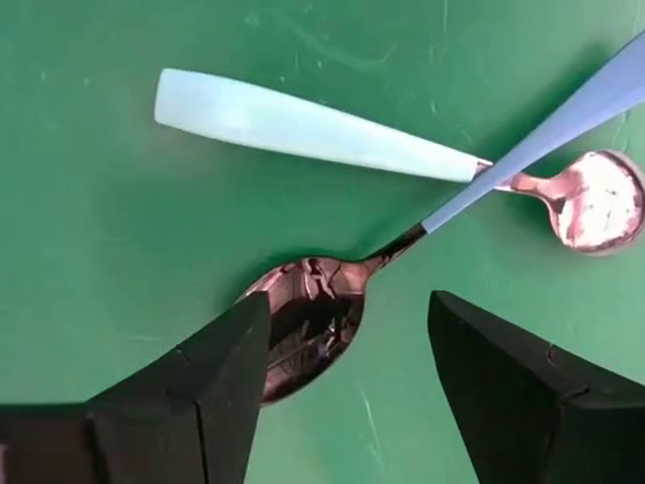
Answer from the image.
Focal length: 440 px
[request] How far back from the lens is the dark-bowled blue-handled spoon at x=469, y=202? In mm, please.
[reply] 156 mm
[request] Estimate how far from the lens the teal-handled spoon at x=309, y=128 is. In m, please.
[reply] 0.141 m
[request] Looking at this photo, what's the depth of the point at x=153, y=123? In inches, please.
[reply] 5.7 in
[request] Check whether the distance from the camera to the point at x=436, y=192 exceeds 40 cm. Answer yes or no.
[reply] no
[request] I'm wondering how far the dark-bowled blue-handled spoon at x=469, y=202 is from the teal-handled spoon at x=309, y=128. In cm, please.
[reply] 6.3 cm
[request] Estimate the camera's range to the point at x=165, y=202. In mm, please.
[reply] 152 mm
